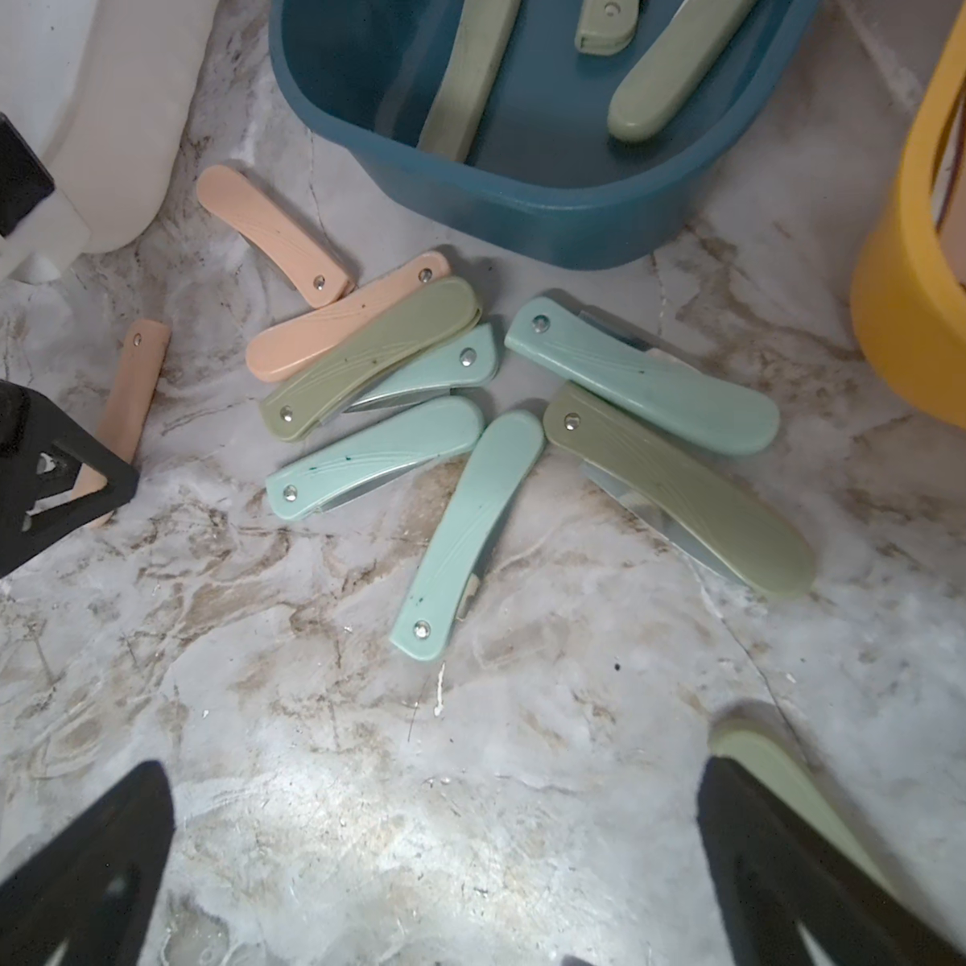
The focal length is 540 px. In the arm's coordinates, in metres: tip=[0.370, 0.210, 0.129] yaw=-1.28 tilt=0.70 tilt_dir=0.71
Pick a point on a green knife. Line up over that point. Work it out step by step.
Green knife: at (463, 541)
Spot straight below the gripper: (540, 678)
Gap right in the picture ≈ -0.026 m
Gap up in the picture ≈ 0.047 m
Picture right, in the arm's axes = (cos(yaw), sin(yaw)) = (cos(-1.28), sin(-1.28)) = (0.287, -0.958)
Picture up, in the arm's axes = (-sin(yaw), cos(yaw)) = (0.958, 0.287)
Move = gap right * picture right + gap up * picture up = -0.026 * (0.287, -0.958) + 0.047 * (0.958, 0.287) = (0.038, 0.038) m
New position = tip + move = (0.370, 0.210) + (0.038, 0.038) = (0.408, 0.248) m
Length of the move = sqrt(0.038^2 + 0.038^2) = 0.054 m
Lined up before the move (within 0.02 m)? 0.054 >= 0.02, so no
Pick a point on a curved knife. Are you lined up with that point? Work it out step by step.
Curved knife: at (436, 431)
Spot straight below the gripper: (540, 678)
Gap right in the picture ≈ -0.036 m
Gap up in the picture ≈ 0.087 m
Picture right, in the arm's axes = (cos(yaw), sin(yaw)) = (cos(-1.28), sin(-1.28)) = (0.287, -0.958)
Picture up, in the arm's axes = (-sin(yaw), cos(yaw)) = (0.958, 0.287)
Move = gap right * picture right + gap up * picture up = -0.036 * (0.287, -0.958) + 0.087 * (0.958, 0.287) = (0.073, 0.059) m
New position = tip + move = (0.370, 0.210) + (0.073, 0.059) = (0.443, 0.269) m
Length of the move = sqrt(0.073^2 + 0.059^2) = 0.094 m
Lined up (within 0.02 m)? 0.094 >= 0.02, so no
